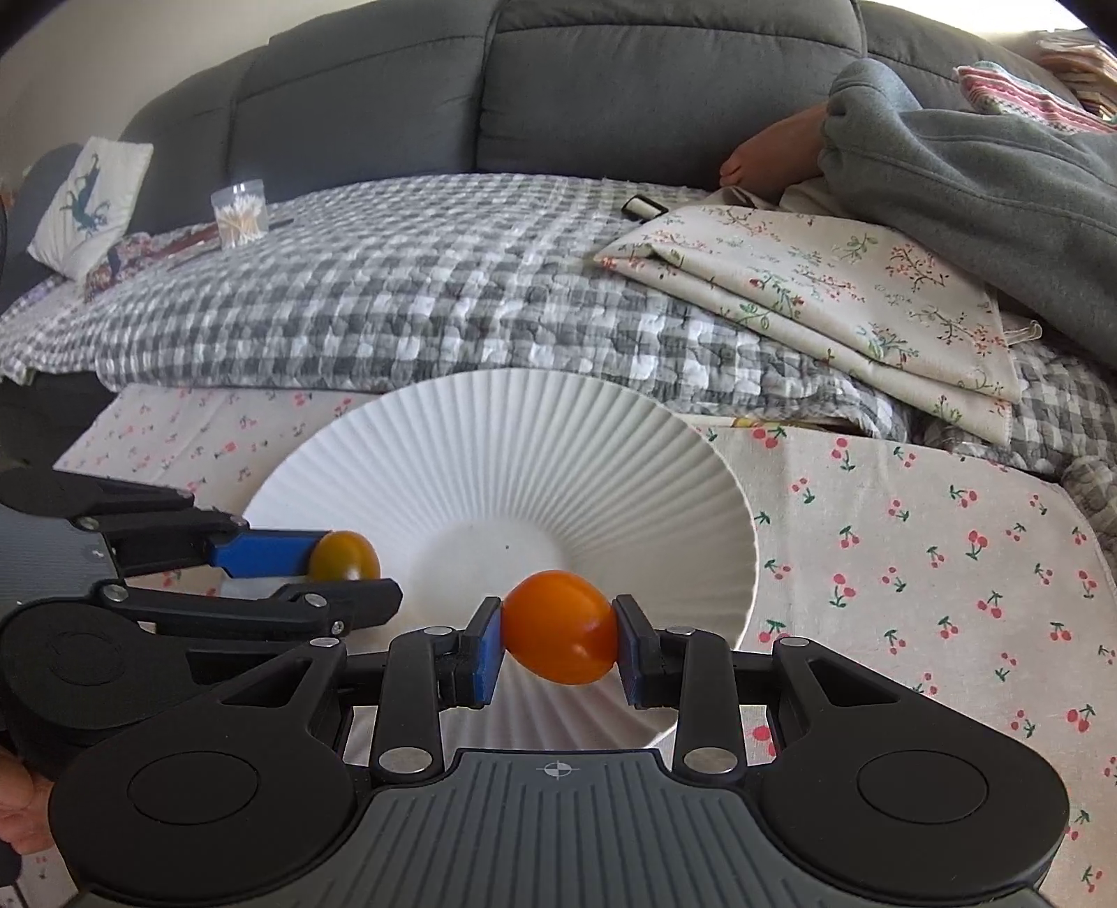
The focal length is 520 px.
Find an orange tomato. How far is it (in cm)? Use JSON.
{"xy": [556, 622], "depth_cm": 12.6}
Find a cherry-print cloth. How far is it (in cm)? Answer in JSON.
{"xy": [956, 575], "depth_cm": 19.8}
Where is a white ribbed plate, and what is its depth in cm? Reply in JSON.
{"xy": [490, 477], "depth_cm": 25.4}
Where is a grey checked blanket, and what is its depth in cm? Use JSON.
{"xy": [389, 285], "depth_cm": 34.8}
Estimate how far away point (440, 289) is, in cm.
34.2
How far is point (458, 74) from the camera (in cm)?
65.4
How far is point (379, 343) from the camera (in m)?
0.33
